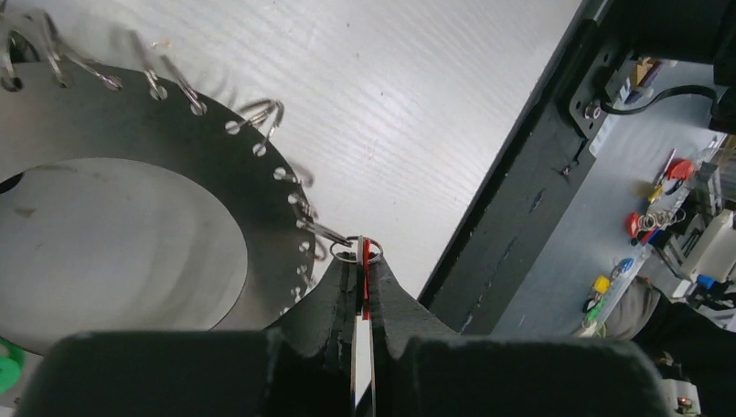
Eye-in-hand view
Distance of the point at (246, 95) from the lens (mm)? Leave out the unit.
158
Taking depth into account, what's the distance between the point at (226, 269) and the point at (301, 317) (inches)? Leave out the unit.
4.5
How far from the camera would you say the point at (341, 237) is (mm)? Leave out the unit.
221
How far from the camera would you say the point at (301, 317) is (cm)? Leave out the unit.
8.3
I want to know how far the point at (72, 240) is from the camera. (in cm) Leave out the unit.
14.2
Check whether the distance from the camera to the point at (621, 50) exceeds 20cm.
yes
